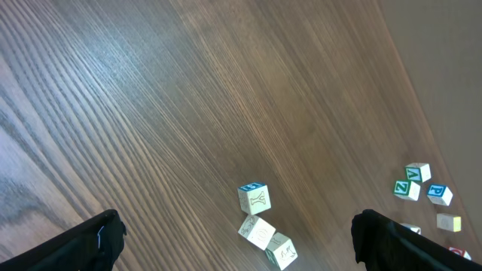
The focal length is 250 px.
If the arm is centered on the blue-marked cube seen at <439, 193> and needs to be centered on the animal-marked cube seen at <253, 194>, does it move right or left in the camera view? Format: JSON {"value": "left"}
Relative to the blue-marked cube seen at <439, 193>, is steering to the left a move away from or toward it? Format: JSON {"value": "away from"}
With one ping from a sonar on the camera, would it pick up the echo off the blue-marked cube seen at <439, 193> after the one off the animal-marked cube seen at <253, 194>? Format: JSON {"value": "yes"}
